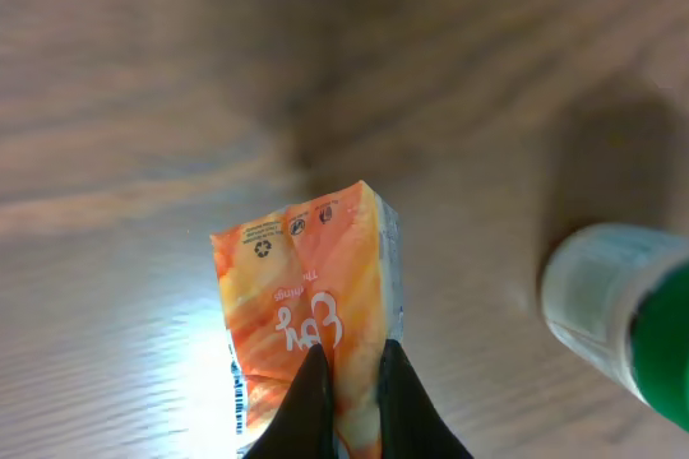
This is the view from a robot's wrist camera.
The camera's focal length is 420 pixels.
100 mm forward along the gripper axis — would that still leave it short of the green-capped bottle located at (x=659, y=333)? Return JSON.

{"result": false}

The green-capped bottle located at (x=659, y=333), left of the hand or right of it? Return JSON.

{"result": "right"}

